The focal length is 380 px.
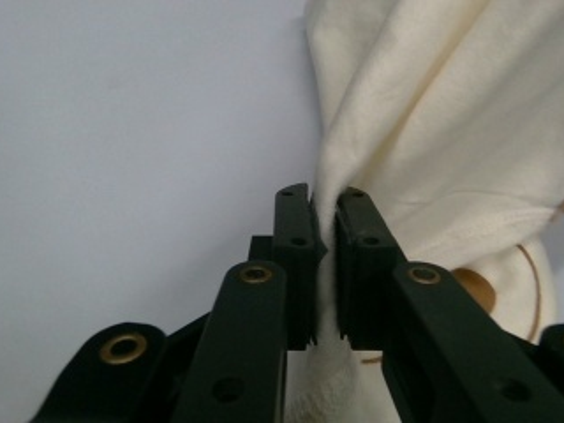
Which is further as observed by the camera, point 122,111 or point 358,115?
point 122,111

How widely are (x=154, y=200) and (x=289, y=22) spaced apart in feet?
0.501

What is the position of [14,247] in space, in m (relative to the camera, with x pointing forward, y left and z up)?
(0.148, 0.102, -0.014)

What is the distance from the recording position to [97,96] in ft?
0.641

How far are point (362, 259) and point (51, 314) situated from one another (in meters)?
0.116

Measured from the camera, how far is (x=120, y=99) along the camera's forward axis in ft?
0.642

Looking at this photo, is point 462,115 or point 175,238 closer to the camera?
point 462,115

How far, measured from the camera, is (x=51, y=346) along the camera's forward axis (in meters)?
0.131

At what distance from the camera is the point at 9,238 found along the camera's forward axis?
0.493ft

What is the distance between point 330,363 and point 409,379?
0.98 inches

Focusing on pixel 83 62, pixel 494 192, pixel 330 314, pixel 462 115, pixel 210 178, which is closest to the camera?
pixel 330 314

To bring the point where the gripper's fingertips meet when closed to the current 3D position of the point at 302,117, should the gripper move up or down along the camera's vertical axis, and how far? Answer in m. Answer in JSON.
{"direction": "up", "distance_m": 0.051}

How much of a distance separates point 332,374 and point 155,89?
17.0 cm

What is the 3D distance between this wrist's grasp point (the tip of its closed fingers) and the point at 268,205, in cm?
5.9

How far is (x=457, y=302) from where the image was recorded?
0.213 feet

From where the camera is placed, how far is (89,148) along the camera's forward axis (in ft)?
0.581

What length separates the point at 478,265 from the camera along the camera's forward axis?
5.98 inches

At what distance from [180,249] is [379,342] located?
0.310 ft

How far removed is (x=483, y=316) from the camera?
0.061 metres

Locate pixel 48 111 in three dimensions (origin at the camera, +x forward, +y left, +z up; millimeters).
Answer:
(188, 113, 48)

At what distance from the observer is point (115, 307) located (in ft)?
0.456

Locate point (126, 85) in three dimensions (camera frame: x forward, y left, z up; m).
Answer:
(0.201, 0.081, 0.066)

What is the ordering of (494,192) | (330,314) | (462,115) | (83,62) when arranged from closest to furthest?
(330,314) → (462,115) → (494,192) → (83,62)

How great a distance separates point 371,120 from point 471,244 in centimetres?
7.6

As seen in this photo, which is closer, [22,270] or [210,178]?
[22,270]

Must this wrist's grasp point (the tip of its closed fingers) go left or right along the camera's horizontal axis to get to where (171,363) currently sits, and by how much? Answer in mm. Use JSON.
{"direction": "left", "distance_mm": 31}

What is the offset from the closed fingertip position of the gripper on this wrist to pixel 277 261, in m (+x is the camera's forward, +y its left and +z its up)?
(-0.031, 0.014, -0.009)
